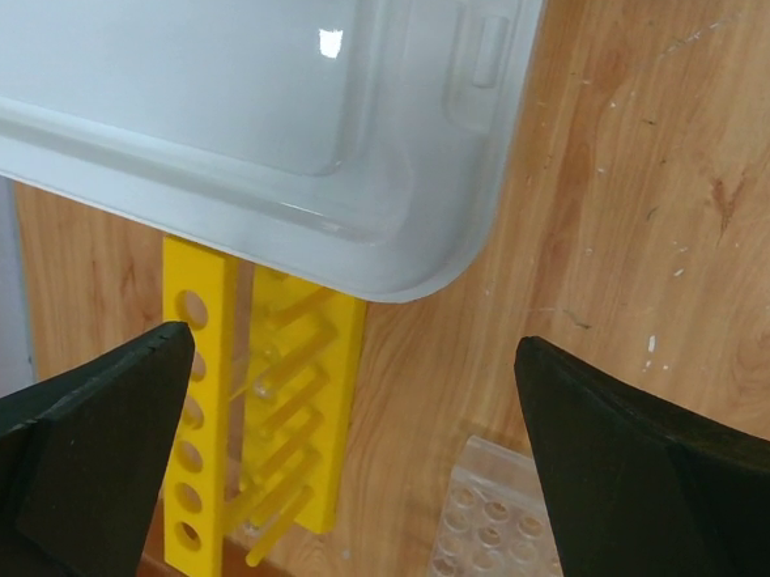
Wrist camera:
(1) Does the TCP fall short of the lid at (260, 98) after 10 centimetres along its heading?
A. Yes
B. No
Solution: B
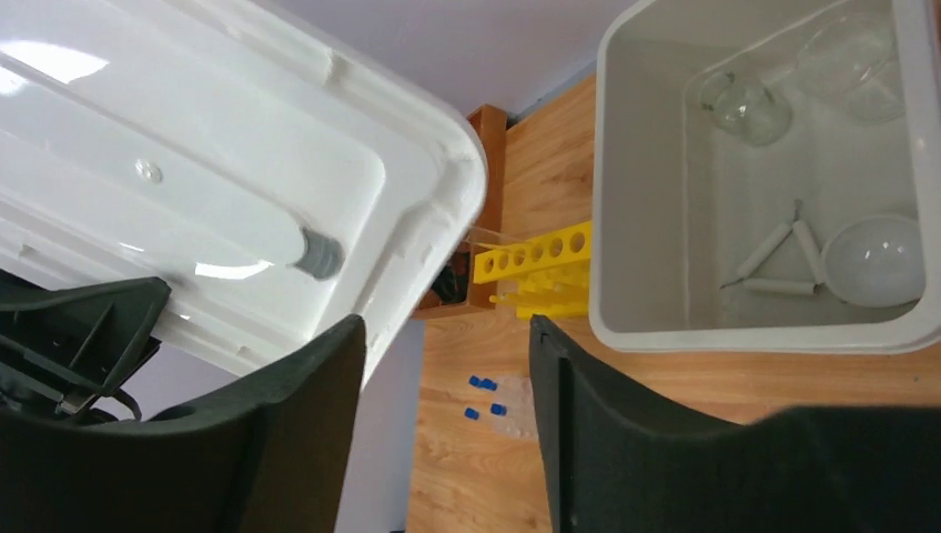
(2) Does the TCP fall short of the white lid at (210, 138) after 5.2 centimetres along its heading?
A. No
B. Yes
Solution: B
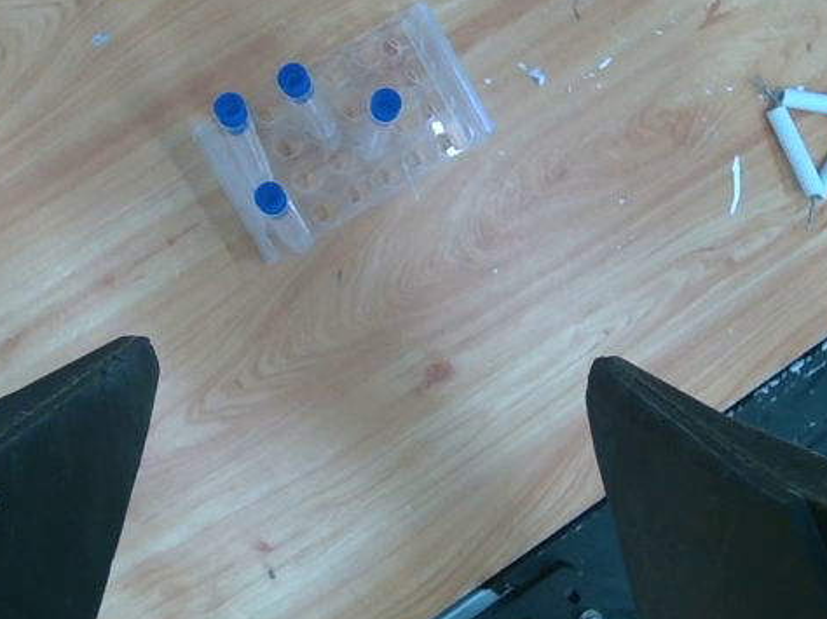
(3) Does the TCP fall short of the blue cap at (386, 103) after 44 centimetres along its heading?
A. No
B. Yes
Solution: A
